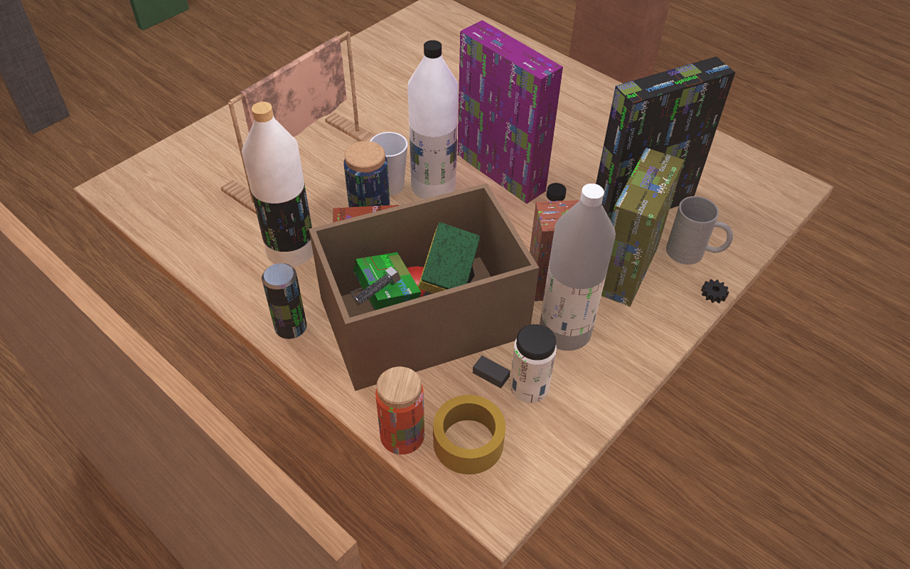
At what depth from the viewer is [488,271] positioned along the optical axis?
1400 millimetres

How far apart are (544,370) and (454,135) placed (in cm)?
49.7

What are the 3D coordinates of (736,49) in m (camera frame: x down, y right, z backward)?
(-0.935, 1.122, -3.154)

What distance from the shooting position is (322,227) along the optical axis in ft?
4.037

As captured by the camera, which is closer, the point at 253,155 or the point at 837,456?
the point at 253,155

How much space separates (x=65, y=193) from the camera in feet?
8.371

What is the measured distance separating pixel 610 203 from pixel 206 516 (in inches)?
33.55

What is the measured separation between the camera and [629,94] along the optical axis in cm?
126.5

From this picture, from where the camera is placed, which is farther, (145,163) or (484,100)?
(145,163)

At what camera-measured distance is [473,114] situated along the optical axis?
1.494 metres

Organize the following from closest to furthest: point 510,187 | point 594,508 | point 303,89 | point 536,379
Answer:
point 536,379 → point 303,89 → point 510,187 → point 594,508

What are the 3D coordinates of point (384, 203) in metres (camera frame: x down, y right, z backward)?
(-0.147, -0.129, -1.443)

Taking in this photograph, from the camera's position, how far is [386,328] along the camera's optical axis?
1.151 metres

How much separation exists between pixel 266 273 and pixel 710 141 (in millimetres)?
809

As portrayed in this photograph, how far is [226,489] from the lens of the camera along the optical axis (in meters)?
0.736

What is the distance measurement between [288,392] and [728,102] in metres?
1.929

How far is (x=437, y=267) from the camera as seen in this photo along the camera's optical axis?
1.219 meters
